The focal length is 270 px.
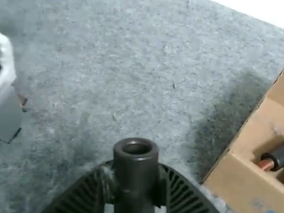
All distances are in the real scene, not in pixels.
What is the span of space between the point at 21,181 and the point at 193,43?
24.5cm

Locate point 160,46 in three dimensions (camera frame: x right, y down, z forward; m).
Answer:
(0.022, -0.070, 0.319)

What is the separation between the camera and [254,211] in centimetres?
18.4

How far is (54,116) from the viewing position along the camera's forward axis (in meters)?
0.229

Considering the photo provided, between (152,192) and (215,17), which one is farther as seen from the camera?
(215,17)

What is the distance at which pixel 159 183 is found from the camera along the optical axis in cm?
10.8

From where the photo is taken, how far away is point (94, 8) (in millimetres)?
345

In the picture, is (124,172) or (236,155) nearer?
(124,172)

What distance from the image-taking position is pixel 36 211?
17.7 cm

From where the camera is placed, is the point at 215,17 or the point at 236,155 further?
the point at 215,17

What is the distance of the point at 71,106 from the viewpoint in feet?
0.782

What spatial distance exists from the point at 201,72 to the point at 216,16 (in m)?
0.130

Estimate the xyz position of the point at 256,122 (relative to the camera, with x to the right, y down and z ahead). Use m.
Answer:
(0.112, 0.016, 0.265)

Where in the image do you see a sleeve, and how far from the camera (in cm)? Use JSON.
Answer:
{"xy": [135, 184], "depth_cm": 10.0}

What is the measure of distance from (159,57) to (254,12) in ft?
0.644

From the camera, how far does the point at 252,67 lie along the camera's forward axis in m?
0.325

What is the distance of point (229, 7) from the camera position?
16.24 inches

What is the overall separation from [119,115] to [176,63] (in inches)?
4.06
